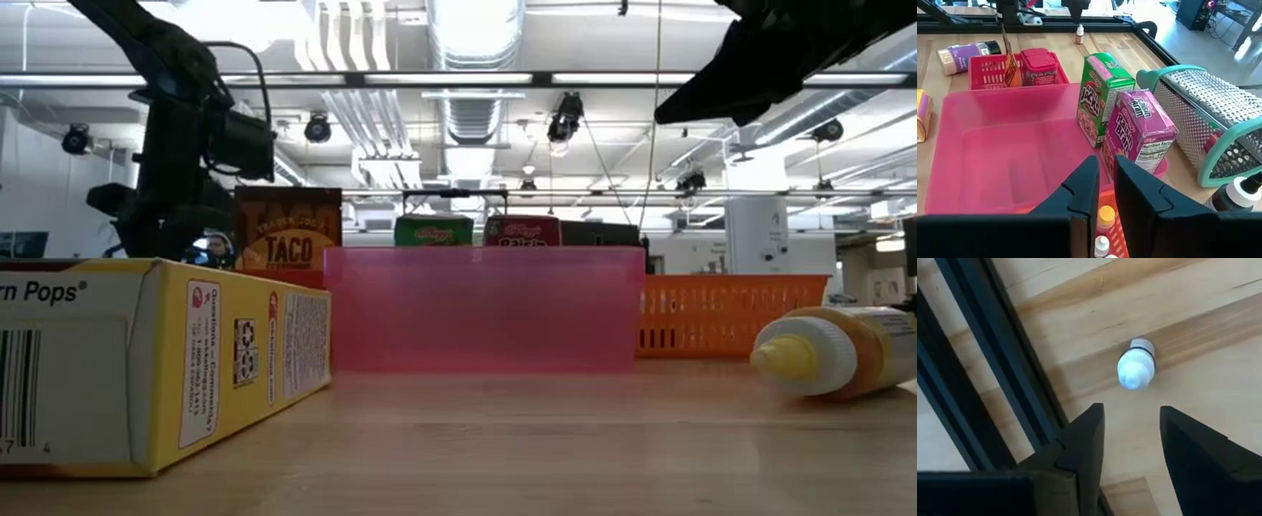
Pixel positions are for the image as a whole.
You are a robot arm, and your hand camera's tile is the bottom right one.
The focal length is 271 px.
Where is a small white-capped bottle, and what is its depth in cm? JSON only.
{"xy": [1136, 368], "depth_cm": 12.1}
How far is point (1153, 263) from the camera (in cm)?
14.2
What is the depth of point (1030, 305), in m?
0.161
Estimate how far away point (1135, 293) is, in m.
0.148
